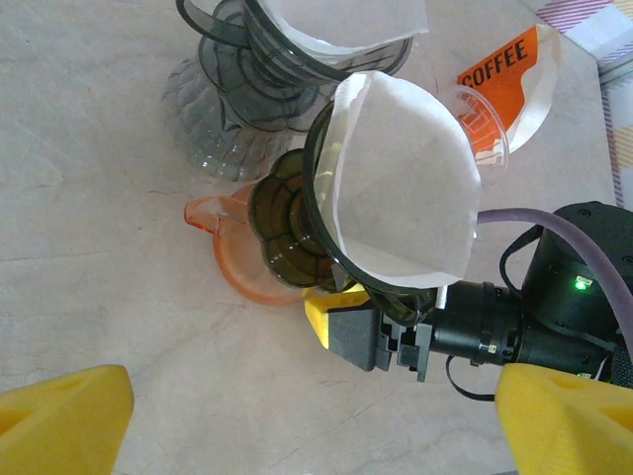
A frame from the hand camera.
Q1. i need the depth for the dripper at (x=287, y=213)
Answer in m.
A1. approximately 0.236 m

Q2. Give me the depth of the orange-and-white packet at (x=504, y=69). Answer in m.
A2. approximately 0.456 m

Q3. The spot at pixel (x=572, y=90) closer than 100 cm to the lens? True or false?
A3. true

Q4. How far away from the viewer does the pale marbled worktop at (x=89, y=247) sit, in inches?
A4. approximately 10.5 in

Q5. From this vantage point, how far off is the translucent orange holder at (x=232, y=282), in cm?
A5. approximately 30.9 cm

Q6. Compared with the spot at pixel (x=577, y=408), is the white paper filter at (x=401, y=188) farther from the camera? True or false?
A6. true

